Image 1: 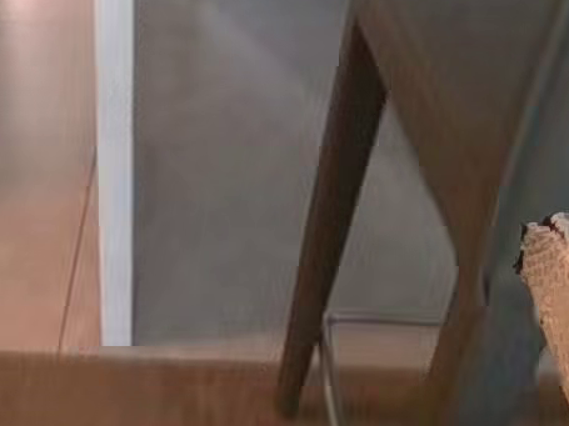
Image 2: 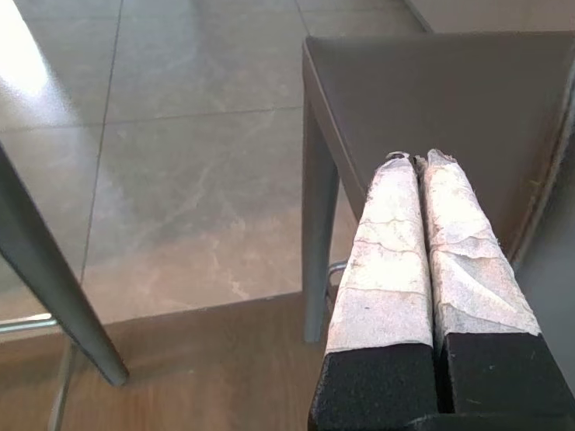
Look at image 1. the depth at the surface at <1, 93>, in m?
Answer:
1.7 metres
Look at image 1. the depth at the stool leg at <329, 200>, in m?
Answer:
0.8 metres
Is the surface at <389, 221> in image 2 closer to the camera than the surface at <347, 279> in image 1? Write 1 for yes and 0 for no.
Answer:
1
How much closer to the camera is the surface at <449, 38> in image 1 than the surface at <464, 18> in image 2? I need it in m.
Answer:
0.6 metres
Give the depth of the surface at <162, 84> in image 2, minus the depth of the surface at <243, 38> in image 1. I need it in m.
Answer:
-0.6 metres
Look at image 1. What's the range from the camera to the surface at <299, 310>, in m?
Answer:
0.9 metres
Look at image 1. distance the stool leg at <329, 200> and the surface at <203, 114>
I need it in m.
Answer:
0.9 metres
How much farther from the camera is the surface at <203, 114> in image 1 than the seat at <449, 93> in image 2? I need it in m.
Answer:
1.2 metres
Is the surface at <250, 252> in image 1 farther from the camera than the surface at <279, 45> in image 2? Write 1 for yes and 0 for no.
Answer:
0
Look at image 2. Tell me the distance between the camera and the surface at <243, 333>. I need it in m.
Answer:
0.9 metres
